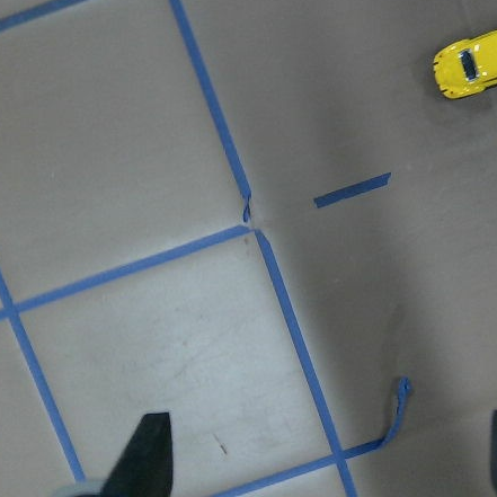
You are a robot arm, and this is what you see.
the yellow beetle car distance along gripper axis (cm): 29.7
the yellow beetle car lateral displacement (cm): 13.9 right
